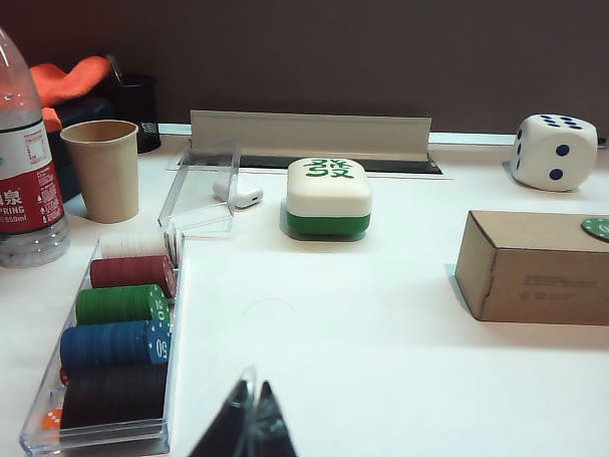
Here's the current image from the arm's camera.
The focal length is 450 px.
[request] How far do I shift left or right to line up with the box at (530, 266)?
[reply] right by 182mm
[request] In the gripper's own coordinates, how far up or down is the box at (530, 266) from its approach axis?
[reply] down by 119mm
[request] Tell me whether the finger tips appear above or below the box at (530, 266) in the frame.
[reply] below
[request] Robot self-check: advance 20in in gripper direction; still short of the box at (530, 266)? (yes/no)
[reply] no
